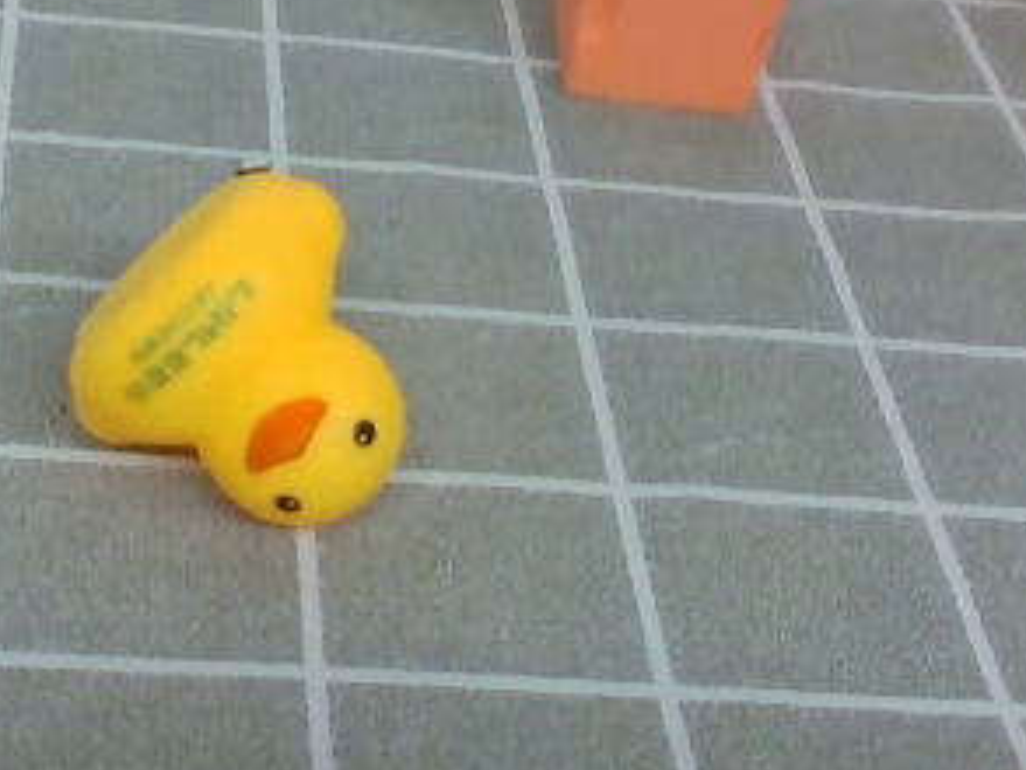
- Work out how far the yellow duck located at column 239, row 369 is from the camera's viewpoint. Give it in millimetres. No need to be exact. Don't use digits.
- two hundred ninety-six millimetres
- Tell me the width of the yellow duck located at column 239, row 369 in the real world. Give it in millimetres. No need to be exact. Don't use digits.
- forty-five millimetres
